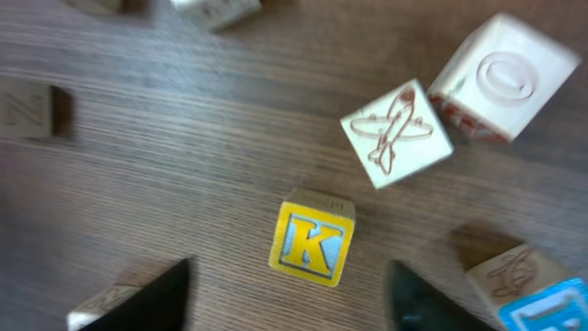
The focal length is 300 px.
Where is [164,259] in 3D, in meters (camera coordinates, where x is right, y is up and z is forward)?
(-0.072, -0.054, 0.169)

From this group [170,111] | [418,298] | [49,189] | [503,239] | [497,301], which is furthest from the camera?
[49,189]

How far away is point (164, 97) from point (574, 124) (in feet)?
0.62

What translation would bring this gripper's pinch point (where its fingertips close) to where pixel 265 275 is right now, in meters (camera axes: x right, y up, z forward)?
(-0.014, -0.024, 0.063)

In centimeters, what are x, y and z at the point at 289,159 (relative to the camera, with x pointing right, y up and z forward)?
(-0.1, 0.3, 14.8)

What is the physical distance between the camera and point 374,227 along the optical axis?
0.470ft

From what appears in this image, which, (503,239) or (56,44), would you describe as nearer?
(503,239)

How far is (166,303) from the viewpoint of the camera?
0.07 meters

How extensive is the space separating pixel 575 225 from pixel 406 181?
72mm

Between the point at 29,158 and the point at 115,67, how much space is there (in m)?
0.08

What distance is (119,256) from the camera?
0.17 metres

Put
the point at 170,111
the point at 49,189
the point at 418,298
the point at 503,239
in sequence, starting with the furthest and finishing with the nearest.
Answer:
the point at 49,189 → the point at 170,111 → the point at 503,239 → the point at 418,298

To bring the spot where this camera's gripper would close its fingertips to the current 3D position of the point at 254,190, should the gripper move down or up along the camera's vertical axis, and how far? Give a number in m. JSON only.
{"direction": "up", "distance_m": 0.022}

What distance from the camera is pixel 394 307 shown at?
87mm

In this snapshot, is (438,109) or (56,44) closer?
(438,109)

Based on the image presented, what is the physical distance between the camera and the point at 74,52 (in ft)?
0.54

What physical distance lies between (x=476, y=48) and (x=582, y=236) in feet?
0.32

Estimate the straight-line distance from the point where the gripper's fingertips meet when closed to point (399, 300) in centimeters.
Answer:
3.3

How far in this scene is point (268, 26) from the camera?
0.14 m

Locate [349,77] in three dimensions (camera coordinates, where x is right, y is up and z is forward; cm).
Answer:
(2.7, 4.0, 13.8)

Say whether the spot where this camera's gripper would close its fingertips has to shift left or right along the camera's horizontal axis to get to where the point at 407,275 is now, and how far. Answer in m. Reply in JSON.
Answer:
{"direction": "right", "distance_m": 0.031}

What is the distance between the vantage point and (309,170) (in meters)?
0.15

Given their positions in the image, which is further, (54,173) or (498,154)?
(54,173)

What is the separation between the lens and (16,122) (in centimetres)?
15.4

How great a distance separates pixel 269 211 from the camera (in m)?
0.15

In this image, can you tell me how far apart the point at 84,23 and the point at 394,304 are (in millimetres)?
201

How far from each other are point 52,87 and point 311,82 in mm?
151
